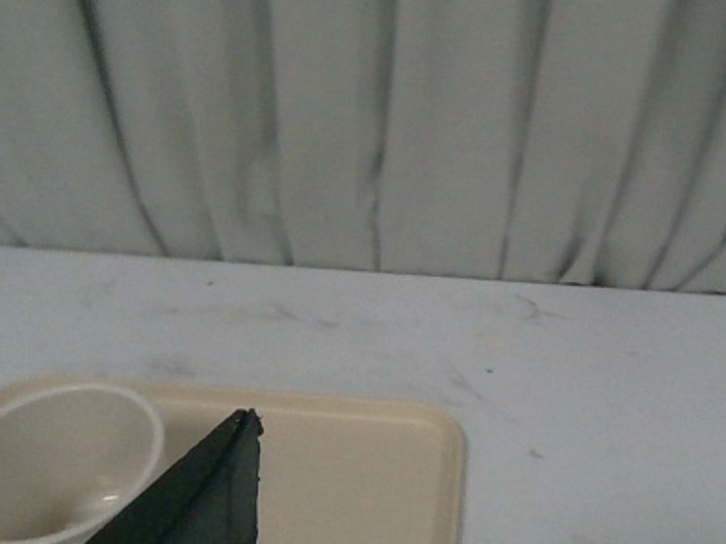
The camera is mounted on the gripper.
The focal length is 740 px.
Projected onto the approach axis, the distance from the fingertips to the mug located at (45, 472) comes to 20 centimeters.
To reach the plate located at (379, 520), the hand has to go left.
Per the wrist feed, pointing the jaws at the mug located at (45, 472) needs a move down.
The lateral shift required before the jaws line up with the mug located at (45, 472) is 23 centimeters to the left.
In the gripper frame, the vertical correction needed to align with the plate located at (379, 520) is 27 centimeters down.
